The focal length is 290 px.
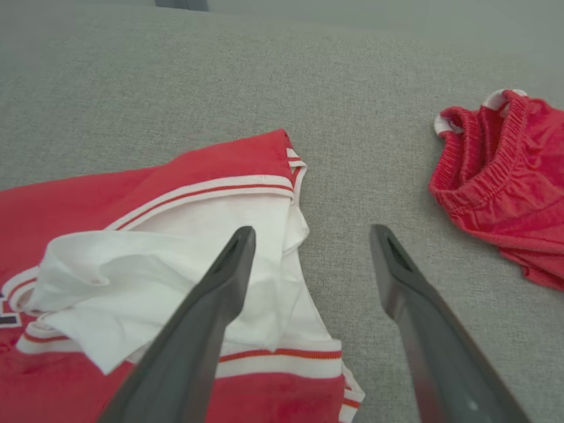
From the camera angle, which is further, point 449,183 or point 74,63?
point 74,63

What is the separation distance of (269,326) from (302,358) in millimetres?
25

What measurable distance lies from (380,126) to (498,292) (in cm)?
14.7

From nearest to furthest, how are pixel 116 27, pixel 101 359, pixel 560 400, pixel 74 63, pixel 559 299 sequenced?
pixel 101 359, pixel 560 400, pixel 559 299, pixel 74 63, pixel 116 27

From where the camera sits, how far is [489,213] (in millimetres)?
169

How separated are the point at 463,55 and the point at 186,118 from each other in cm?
29.0

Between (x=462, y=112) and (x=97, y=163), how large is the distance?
266 mm

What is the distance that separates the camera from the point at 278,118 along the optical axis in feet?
0.761

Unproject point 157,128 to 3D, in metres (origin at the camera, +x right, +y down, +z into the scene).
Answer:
(-0.094, -0.063, 0.224)

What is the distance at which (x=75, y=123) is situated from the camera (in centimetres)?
22.5

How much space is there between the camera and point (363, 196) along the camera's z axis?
0.669 ft

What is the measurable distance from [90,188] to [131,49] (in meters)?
0.157

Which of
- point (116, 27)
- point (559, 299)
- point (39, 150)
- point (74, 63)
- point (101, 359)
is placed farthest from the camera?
point (116, 27)

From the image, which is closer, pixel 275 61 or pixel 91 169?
pixel 91 169

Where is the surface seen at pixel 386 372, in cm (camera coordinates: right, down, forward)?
(5.9, 9.1, 16.0)

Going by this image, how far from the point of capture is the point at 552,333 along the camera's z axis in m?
0.169

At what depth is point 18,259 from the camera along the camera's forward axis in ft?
0.544

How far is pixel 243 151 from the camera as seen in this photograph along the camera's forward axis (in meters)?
0.188

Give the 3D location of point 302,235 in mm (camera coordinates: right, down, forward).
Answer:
(12, 14, 169)

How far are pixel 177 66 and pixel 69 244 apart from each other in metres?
0.190

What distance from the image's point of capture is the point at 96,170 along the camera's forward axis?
208 mm

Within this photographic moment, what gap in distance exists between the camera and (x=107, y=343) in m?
0.136

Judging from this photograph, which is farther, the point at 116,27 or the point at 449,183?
the point at 116,27
